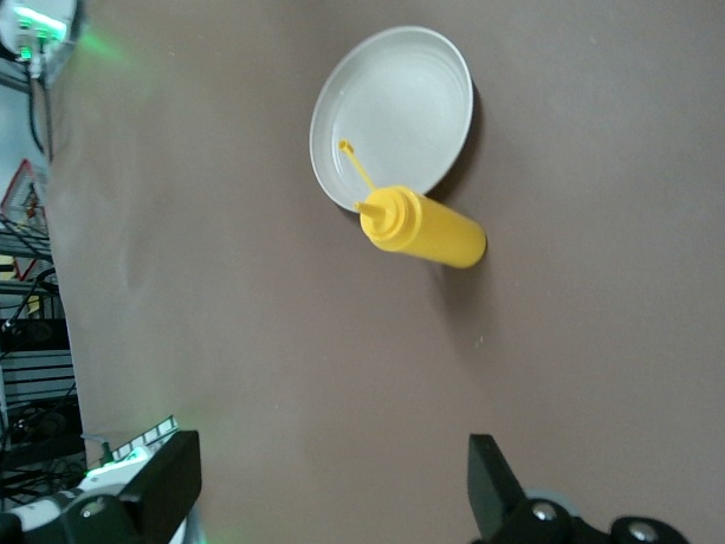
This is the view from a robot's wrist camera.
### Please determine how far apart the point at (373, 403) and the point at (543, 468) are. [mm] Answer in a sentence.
In the real scene, the point at (373, 403) and the point at (543, 468) are separated by 175 mm, point to point.

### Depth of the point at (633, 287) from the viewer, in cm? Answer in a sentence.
Measured from the camera, the point at (633, 287) is 36 cm away.

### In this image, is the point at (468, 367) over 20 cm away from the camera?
yes

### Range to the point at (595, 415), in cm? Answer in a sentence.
Along the camera's viewing axis, the point at (595, 415) is 36 cm out.

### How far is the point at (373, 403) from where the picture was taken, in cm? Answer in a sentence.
The camera is separated from the point at (373, 403) by 48 cm.

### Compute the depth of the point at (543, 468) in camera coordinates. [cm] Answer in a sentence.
The estimated depth of the point at (543, 468) from the camera is 38 cm.

